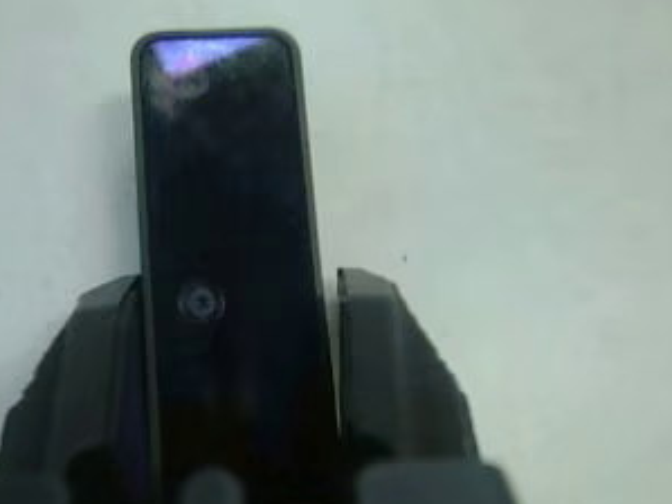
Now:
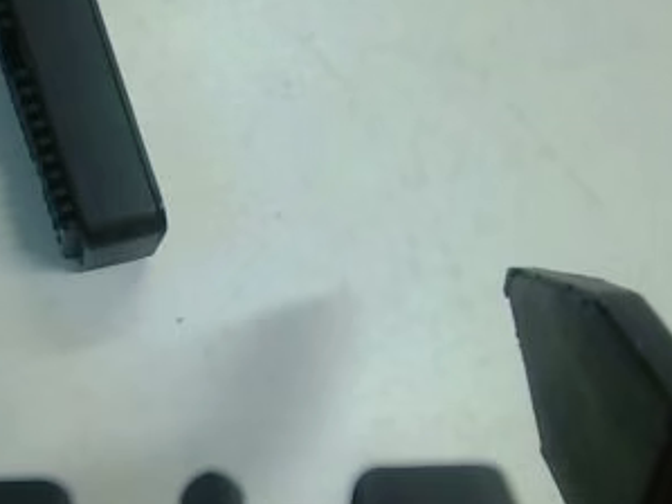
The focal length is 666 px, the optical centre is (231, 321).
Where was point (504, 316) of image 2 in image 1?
out of view
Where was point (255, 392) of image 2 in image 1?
out of view
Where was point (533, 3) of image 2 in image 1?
out of view
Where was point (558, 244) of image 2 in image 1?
out of view
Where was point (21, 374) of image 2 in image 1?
out of view
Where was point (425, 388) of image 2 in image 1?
out of view
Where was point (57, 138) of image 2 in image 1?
out of view
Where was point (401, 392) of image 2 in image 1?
out of view
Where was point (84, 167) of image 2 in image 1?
out of view
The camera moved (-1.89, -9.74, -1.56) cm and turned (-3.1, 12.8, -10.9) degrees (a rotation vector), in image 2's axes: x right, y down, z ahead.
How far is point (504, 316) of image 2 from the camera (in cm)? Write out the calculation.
Match in image 1: out of view, so can't triangulate
Estimated depth ~ 16.5 cm
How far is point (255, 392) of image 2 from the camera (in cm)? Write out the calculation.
Match in image 1: out of view, so can't triangulate
Estimated depth ~ 14.3 cm
